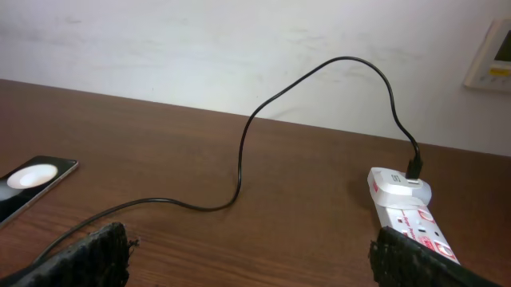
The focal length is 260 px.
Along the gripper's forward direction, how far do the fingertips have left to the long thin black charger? The approach depth from the fingertips to the long thin black charger is about 223 millimeters.
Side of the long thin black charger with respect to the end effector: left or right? For alignment with the long thin black charger, the direction of travel is right.
